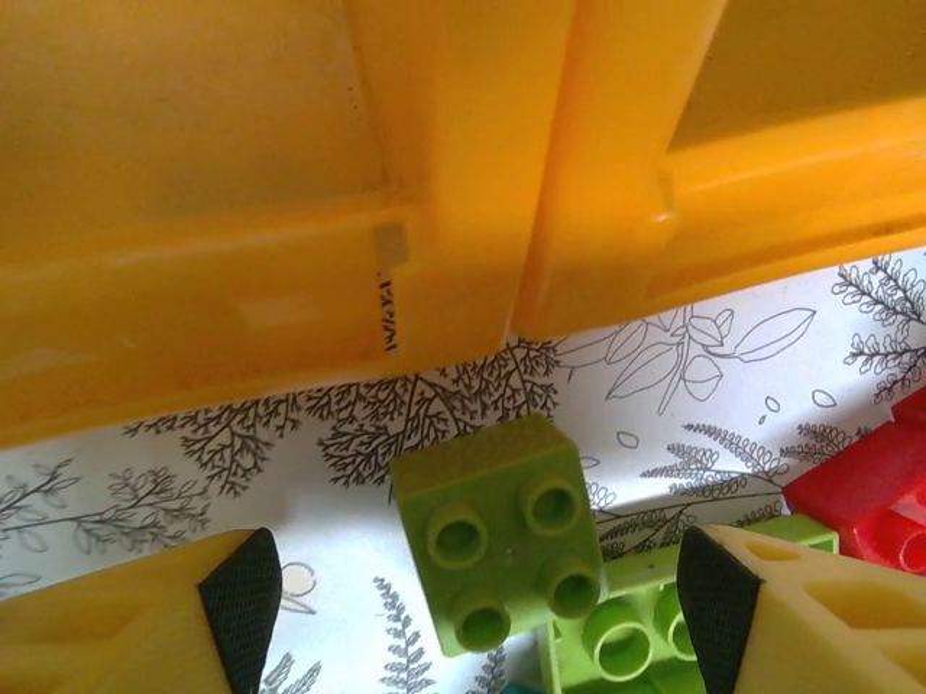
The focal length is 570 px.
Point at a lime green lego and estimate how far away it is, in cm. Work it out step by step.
Position in the image: (494, 499)
Edge pixels: (473, 434), (533, 626)
Apparent span = sqrt((533 - 473)**2 + (626 - 434)**2) = 201 px
Actual span ~ 3.5 cm
Depth = focal length * actual span / apparent span = 570 * 3.5 / 201 = 9.9 cm
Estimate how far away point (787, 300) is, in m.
0.120
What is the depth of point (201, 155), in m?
0.091
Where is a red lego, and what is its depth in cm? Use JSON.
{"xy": [865, 492], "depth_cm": 11.5}
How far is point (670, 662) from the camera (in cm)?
12.2
